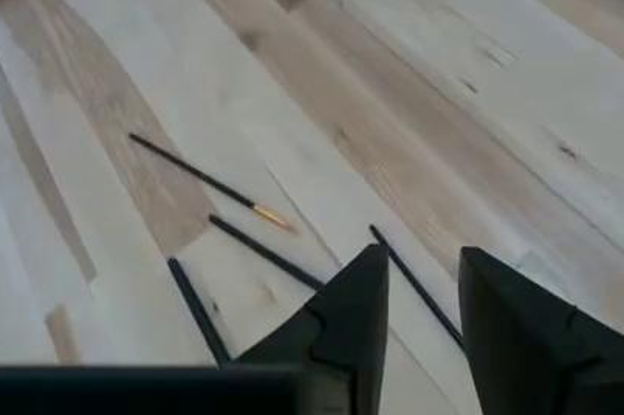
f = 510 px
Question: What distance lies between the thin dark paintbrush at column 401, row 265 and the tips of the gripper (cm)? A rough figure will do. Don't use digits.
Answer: nineteen centimetres

